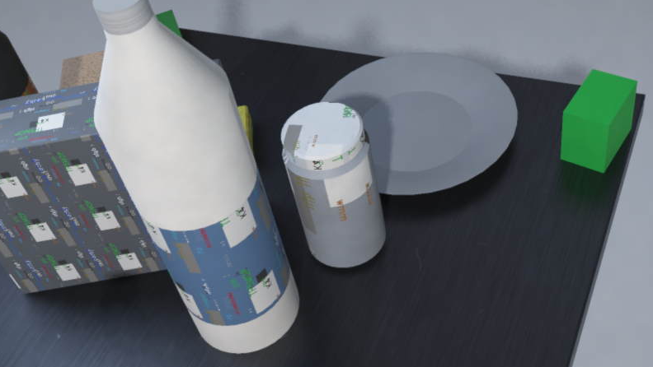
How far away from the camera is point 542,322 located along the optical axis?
0.647m

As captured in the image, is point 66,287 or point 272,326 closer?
point 272,326

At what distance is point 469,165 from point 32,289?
1.316ft

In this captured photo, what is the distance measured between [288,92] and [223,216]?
339 mm

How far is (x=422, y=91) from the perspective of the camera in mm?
838

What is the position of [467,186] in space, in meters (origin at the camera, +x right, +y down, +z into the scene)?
(0.124, 0.003, 0.751)

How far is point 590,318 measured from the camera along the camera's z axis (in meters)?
1.428

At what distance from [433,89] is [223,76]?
1.149 ft

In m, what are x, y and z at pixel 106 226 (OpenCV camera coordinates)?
(-0.181, 0.036, 0.696)

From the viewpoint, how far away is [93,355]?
2.277ft

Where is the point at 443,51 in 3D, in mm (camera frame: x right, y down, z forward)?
(268, -304, 1958)

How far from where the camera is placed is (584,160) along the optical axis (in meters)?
0.738

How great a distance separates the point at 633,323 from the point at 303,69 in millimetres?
817

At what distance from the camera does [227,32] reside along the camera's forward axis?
2148mm

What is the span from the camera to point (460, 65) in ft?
2.742

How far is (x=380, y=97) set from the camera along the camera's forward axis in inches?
33.10

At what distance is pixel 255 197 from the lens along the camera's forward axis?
581 millimetres

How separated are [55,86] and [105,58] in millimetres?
1716

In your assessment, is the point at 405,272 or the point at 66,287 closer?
the point at 405,272

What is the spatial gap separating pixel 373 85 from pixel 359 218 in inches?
8.63
